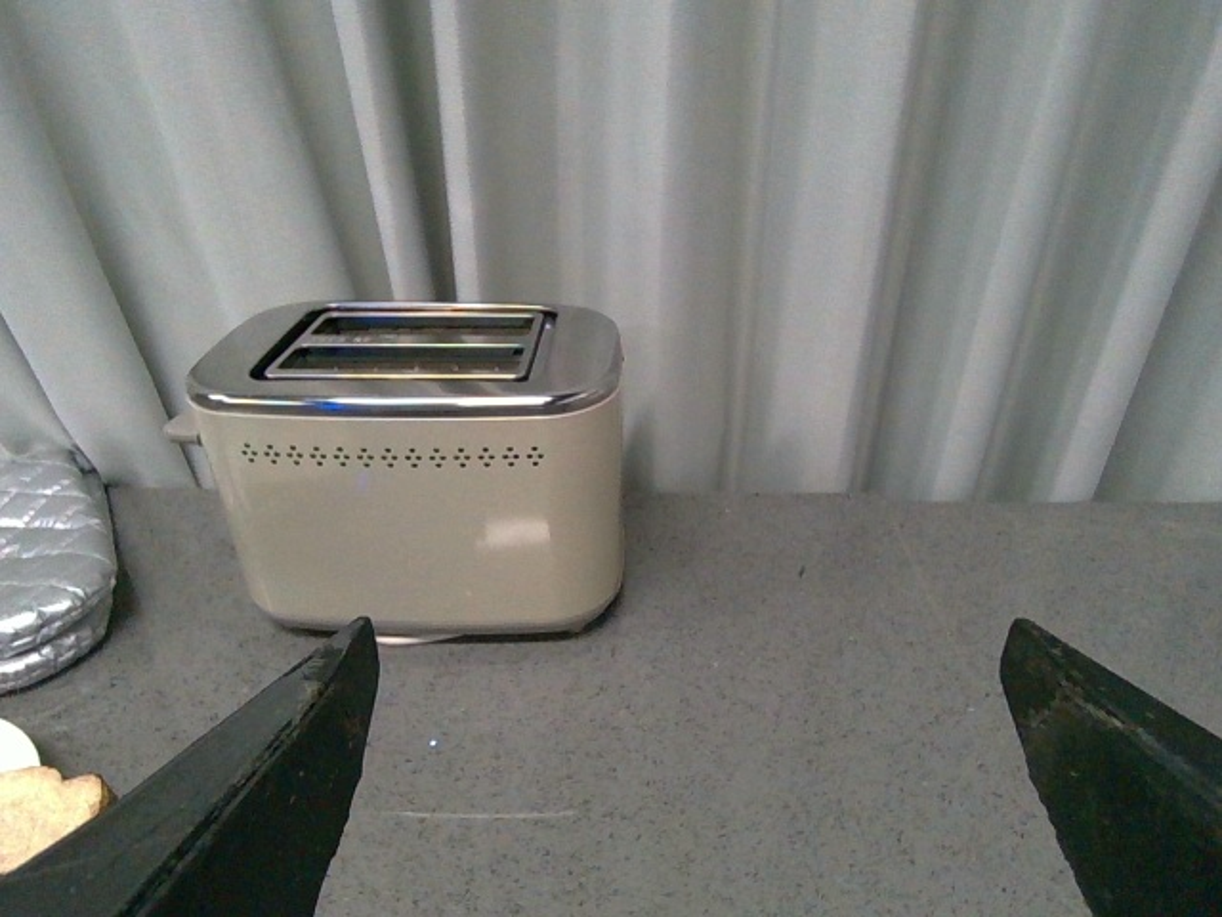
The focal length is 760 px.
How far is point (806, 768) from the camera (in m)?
0.416
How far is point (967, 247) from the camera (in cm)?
57.6
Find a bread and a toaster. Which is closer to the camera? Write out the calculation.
Bread: pixel (37, 810), depth: about 37.1 cm
Toaster: pixel (411, 469), depth: about 42.1 cm
Compare the depths: 37.1 < 42.1
Closer to the camera: bread
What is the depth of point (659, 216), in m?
0.549
